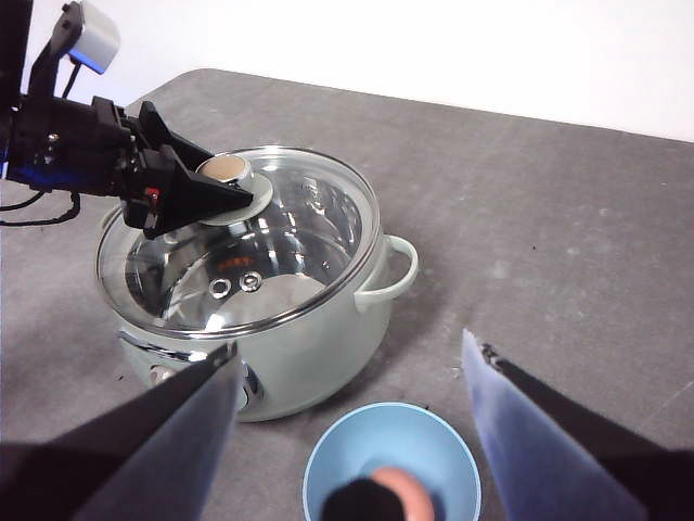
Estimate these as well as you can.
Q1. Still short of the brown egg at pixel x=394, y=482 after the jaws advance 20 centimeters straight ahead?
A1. nope

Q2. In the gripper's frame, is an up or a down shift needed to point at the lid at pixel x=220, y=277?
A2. It's down.

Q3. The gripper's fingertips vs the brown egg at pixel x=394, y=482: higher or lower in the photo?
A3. In the photo, the gripper's fingertips appear higher than the brown egg at pixel x=394, y=482.

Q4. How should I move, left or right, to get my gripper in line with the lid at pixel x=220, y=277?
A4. Left!

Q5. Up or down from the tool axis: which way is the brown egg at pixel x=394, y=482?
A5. Go down.

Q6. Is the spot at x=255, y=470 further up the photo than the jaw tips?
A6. Nope.

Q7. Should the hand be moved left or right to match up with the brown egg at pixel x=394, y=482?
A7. I'm going with right.

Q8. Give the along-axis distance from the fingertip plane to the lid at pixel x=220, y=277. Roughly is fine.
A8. The lid at pixel x=220, y=277: 14 inches.

